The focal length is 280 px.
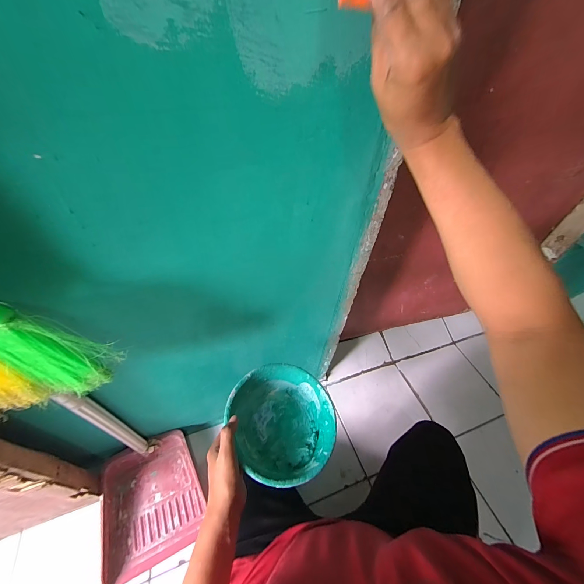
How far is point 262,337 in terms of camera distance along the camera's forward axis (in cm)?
63.7

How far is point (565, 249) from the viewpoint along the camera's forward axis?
92.8cm

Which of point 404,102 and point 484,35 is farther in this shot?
point 484,35

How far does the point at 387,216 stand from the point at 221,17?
1.863ft

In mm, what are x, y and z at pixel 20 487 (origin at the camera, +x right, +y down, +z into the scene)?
(-538, 388, 546)

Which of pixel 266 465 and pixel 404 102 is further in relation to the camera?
pixel 266 465

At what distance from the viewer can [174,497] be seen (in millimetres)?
810

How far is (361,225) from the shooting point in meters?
0.48

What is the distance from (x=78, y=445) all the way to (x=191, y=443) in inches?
12.13

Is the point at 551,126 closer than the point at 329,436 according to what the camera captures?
No

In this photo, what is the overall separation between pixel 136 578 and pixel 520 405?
97.9 cm

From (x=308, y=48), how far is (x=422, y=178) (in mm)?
174

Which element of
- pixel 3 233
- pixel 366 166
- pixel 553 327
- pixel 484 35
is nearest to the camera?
pixel 553 327

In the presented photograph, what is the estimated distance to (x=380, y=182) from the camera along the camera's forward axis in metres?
0.43

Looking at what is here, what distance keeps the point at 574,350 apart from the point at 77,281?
0.56 m

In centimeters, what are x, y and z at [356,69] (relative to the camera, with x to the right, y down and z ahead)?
(7.0, -24.1, 29.9)

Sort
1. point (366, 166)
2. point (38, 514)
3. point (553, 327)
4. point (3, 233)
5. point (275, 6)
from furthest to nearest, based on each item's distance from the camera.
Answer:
point (38, 514), point (366, 166), point (3, 233), point (553, 327), point (275, 6)

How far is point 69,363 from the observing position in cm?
31.1

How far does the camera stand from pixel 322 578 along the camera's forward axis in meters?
0.29

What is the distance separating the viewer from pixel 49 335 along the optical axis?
286mm

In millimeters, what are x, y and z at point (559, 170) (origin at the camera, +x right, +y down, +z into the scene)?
(703, -319, 724)

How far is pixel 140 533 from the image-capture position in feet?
2.49

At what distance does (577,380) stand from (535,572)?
157 millimetres
